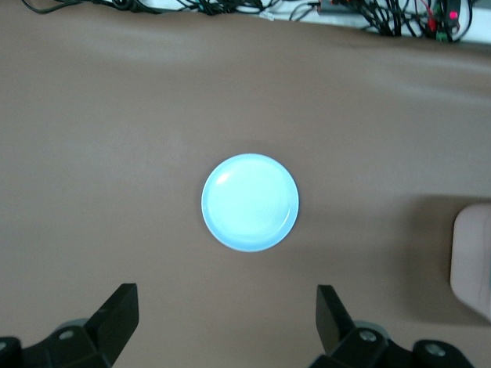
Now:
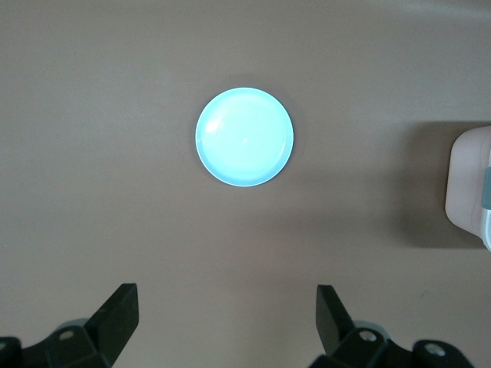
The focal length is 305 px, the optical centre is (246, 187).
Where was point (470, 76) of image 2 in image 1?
[468, 153]
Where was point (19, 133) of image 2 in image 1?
[27, 185]
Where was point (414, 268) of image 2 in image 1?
hidden
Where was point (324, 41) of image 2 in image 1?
[330, 114]
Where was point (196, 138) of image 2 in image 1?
[203, 199]
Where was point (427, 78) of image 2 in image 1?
[427, 153]
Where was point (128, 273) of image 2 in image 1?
hidden
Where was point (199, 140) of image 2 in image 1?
[205, 201]
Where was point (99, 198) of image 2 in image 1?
[98, 254]
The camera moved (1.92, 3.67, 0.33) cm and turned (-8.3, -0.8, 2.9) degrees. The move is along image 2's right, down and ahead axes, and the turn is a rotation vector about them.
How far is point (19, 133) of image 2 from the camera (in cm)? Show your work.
Match in image 1: (27, 185)
Lens distortion: small
Corrected for the turn = (27, 185) rotated by (8.3, 0.8, -2.9) degrees = (31, 152)
Disparity in y = 152 - 133 = 19 px
Pixels from centre = 152 - 187 = -35 px
Depth = (focal length * move down - pixels from centre * move ahead) / disparity = (305 * 3.67 - (-35) * 0.33) / 19 = (1119.35 - (-11.55)) / 19 = 1130.9 / 19 = 59.5 cm
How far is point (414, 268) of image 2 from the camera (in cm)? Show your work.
Match in image 1: hidden, so can't triangulate
Depth by eye: about 63.0 cm
